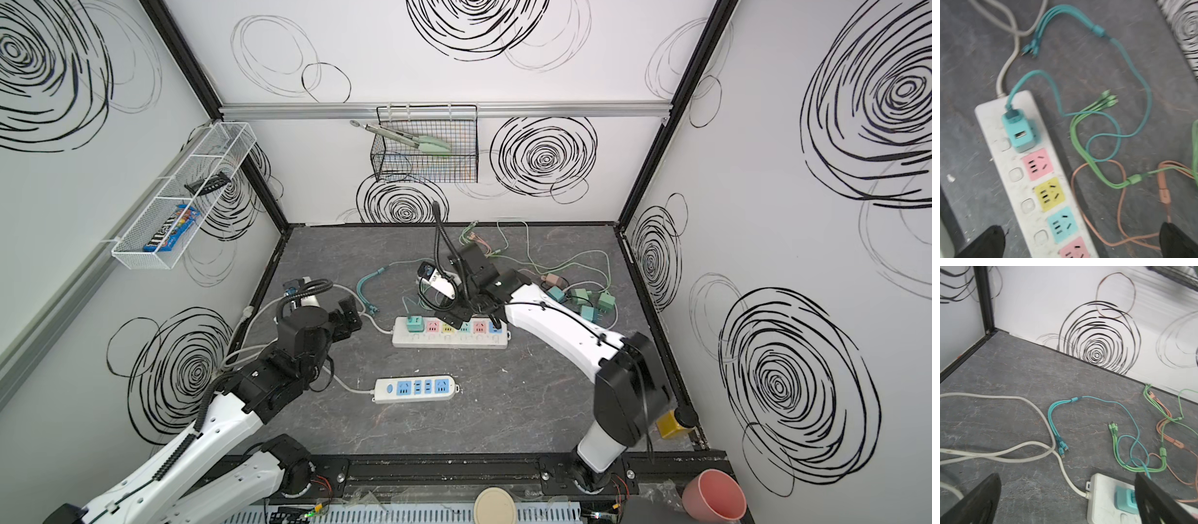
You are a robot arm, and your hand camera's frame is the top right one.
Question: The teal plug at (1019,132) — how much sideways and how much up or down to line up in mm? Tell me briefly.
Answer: 68mm left and 4mm up, roughly.

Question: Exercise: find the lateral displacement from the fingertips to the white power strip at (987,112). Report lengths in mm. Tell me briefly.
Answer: Around 126mm left.

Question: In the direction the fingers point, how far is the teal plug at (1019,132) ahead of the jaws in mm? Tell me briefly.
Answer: Estimated 113mm.

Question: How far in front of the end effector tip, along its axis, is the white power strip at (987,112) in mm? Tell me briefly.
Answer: Still 159mm.

